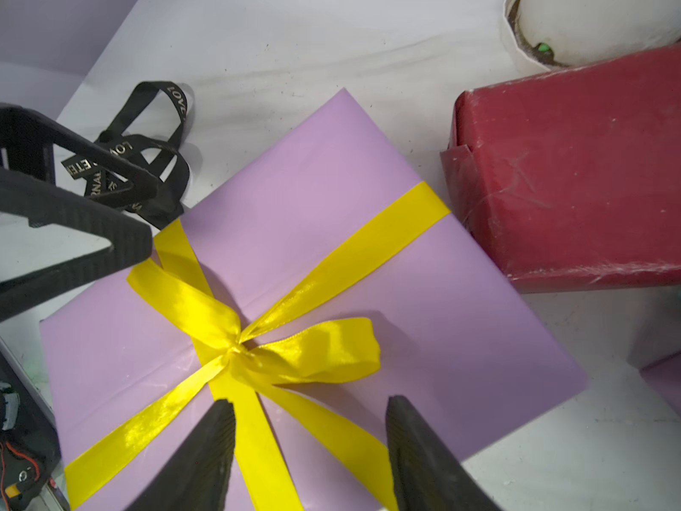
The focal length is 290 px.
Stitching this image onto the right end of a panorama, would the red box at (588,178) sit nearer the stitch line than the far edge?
no
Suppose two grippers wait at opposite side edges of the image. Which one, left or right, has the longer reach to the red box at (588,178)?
left
